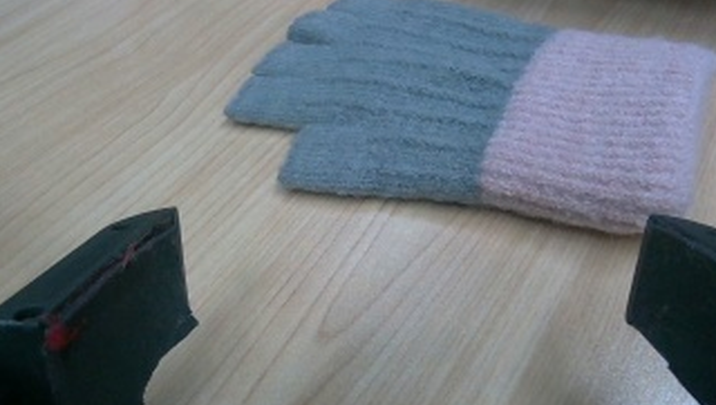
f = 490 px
1. Any idea how far the spot at (209, 363) is from the spot at (222, 135) (inches)? A rough figure will do.
4 inches
2. Report the depth value at the spot at (611, 110). (in inches) A rough figure will do.
6 inches
3. What's the camera depth reading for the spot at (242, 394) (inches)? A rough figure will do.
5 inches
4. dist the spot at (128, 173) to the spot at (611, 110) (inches)? A rough figure will do.
7 inches
